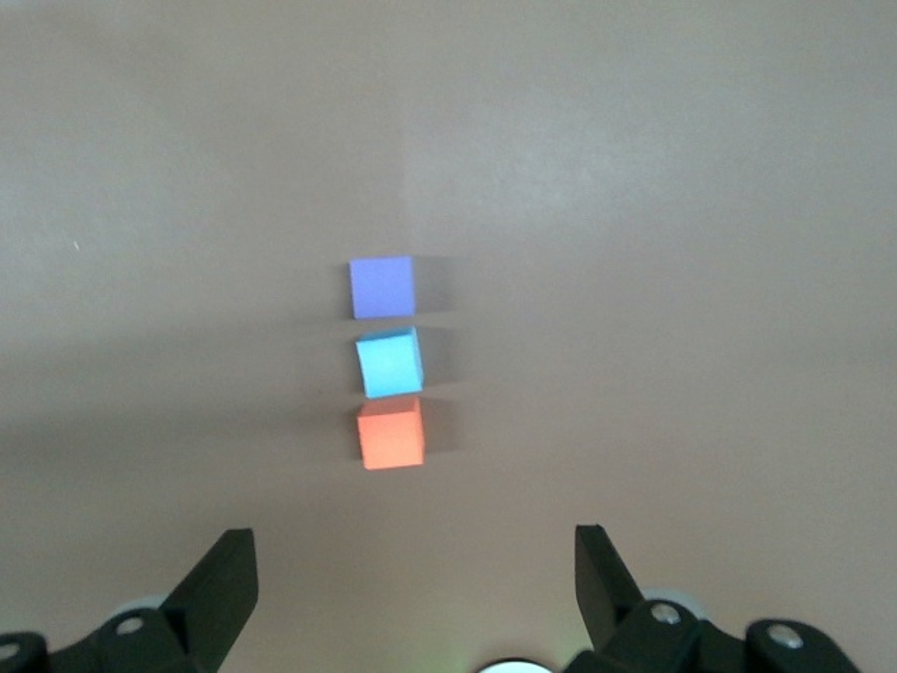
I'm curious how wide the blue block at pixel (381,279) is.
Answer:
~0.063 m
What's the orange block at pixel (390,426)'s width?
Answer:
~0.067 m
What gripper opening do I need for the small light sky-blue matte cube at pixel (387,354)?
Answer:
~0.062 m
